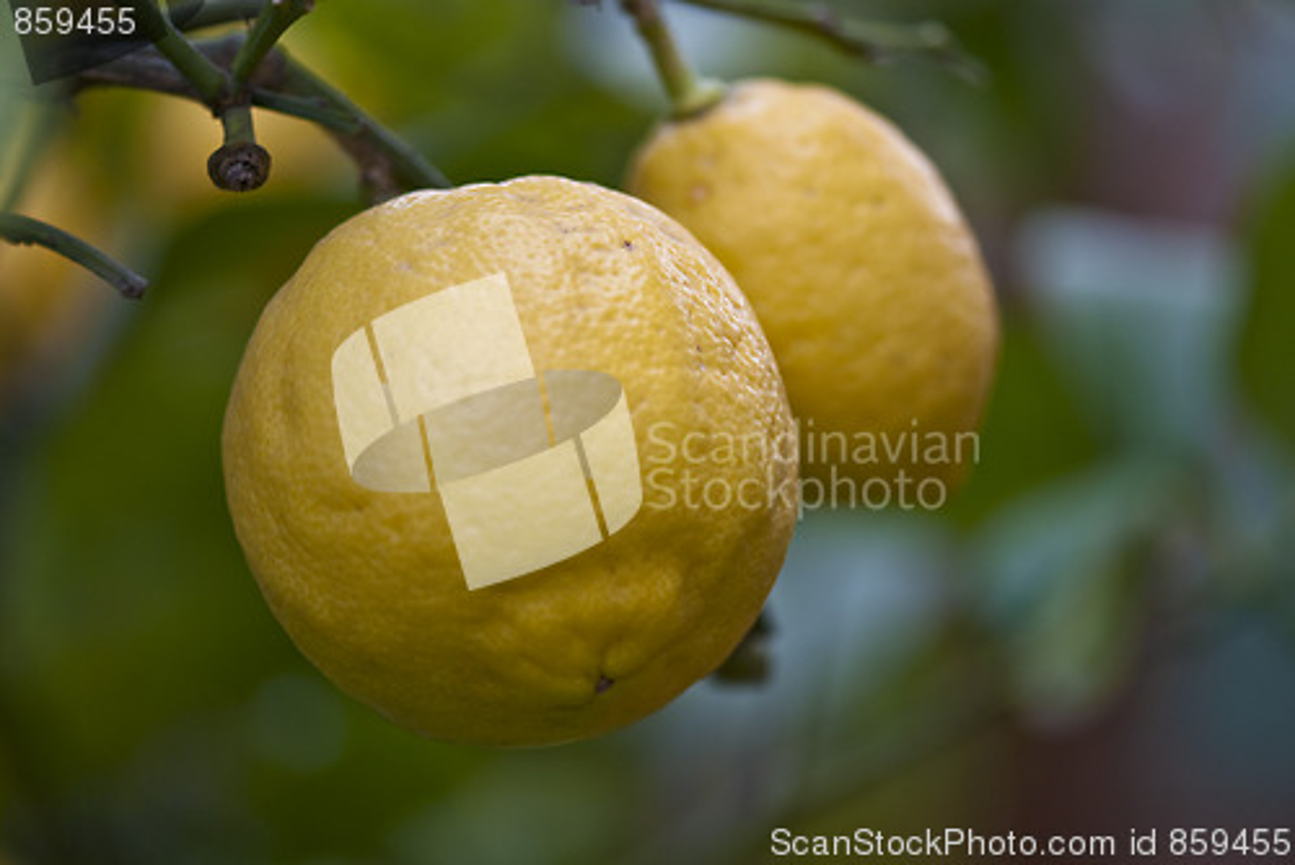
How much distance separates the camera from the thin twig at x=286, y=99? Approximately 28.2cm
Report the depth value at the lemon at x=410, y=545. Approximately 26.5cm
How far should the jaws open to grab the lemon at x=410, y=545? Approximately 7.5cm
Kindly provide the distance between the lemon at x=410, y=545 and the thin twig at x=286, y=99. Approximately 6.4cm
